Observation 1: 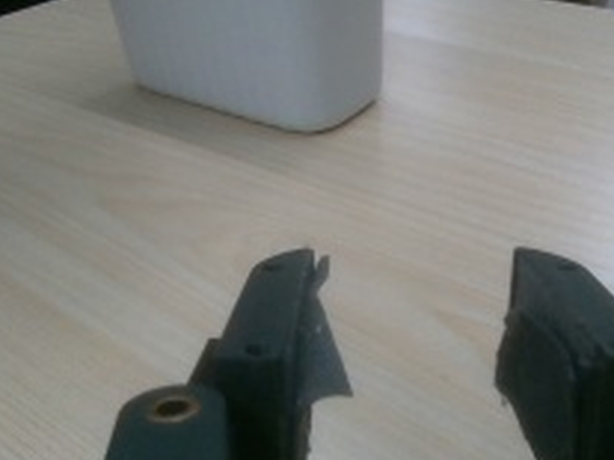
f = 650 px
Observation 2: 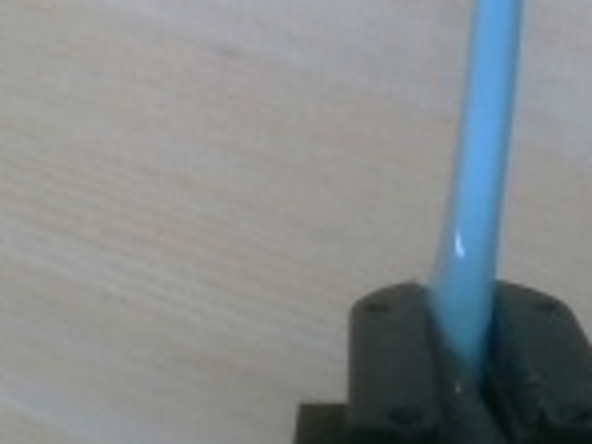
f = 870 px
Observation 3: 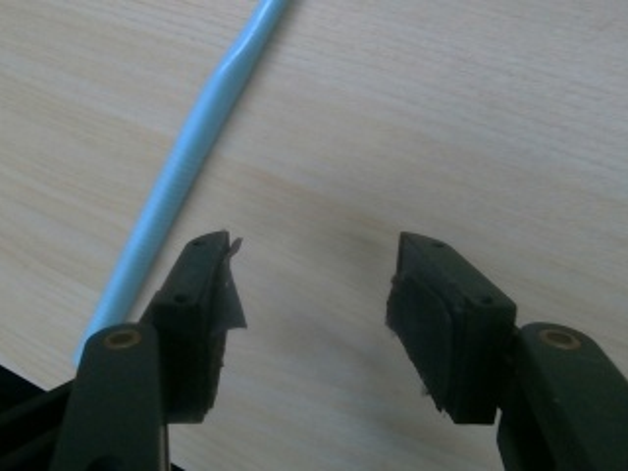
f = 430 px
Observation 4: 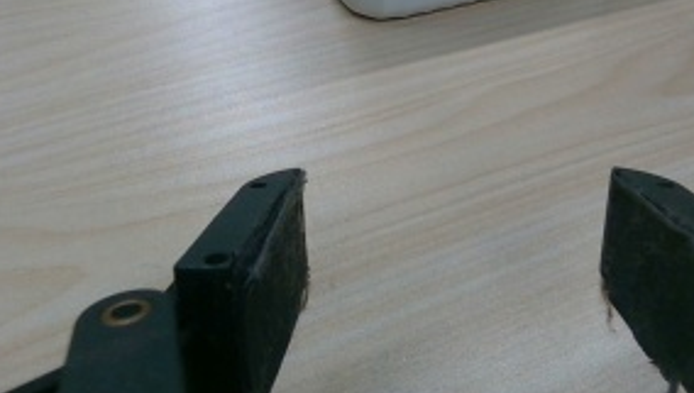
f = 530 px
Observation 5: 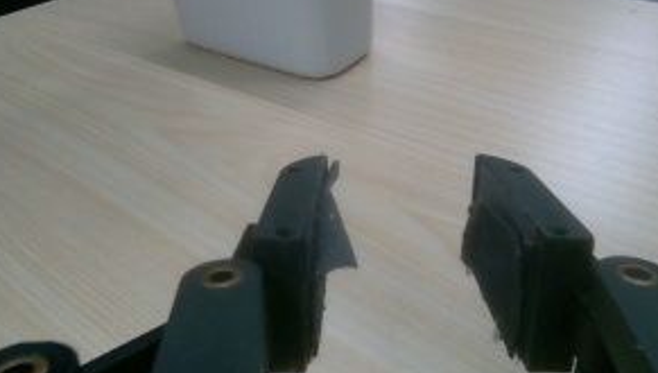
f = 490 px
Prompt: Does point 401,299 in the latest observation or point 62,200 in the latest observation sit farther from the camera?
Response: Point 62,200 in the latest observation.

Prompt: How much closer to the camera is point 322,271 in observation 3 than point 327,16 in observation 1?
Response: 0.15 m.

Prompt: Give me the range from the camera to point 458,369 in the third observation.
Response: 0.07 m.

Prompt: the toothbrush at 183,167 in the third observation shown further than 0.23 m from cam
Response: No.

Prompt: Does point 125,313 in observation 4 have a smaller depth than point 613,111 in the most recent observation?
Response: Yes.

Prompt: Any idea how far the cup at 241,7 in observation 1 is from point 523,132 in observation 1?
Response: 0.14 m.

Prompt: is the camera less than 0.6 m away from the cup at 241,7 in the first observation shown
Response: Yes.

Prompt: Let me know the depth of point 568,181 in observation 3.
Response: 0.12 m.

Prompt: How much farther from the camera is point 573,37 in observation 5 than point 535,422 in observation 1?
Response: 0.26 m.

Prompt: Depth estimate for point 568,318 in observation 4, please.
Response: 0.13 m.

